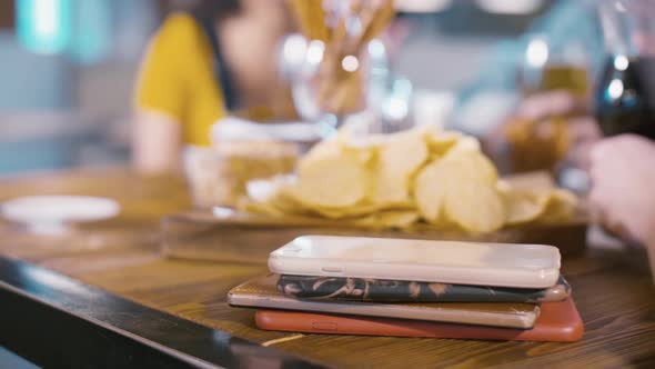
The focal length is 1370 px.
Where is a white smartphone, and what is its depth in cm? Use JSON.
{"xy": [420, 260], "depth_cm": 71.5}
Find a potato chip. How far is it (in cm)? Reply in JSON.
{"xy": [332, 181], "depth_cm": 90.3}
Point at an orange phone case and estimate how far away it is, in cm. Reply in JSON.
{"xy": [349, 325], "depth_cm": 73.1}
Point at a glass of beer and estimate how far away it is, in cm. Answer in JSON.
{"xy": [542, 81], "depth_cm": 134.6}
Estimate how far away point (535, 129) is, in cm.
129.2
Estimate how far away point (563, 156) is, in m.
1.272
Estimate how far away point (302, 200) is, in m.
0.918
